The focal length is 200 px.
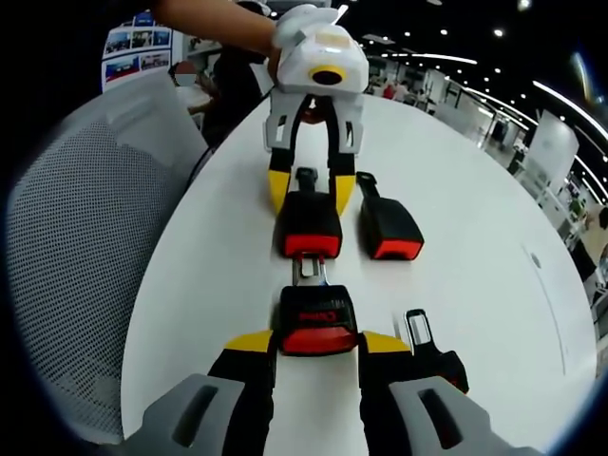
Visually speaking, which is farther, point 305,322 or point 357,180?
point 357,180

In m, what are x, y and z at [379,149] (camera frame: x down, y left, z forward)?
(-0.181, -0.146, 0.382)

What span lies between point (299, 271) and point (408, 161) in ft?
1.111

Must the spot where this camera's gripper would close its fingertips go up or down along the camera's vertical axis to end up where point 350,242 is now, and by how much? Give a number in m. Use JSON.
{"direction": "up", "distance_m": 0.054}

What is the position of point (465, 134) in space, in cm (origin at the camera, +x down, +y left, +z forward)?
(-68.2, -104.6, 93.1)

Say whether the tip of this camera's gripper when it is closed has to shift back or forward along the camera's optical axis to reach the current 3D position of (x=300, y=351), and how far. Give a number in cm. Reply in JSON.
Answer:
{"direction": "back", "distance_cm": 2.0}

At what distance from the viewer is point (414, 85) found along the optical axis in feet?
12.140

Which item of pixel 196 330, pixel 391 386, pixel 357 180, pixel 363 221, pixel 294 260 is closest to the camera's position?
pixel 391 386

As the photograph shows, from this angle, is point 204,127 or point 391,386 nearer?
point 391,386

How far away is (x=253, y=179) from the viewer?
0.260 meters

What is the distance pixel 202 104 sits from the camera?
878 mm

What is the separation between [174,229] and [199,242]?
0.044 meters

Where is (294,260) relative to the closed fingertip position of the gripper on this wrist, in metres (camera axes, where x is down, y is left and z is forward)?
(-0.039, 0.018, 0.048)

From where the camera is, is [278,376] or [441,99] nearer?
[278,376]

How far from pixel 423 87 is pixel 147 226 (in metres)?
6.118

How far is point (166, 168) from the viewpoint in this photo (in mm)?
216

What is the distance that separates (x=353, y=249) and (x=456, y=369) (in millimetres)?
144

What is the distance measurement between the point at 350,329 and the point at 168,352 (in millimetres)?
137

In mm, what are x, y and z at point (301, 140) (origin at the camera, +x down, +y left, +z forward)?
(-189, 17, 369)

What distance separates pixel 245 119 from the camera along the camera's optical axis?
0.465 m

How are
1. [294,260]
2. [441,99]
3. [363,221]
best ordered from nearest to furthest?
[294,260] → [363,221] → [441,99]

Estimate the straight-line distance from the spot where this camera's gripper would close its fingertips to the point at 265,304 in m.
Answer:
0.045

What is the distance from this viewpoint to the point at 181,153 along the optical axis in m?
0.243

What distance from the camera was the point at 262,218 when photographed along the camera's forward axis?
0.688ft

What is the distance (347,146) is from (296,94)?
7.3 cm

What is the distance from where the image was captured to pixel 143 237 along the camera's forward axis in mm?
175

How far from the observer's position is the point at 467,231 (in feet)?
0.762
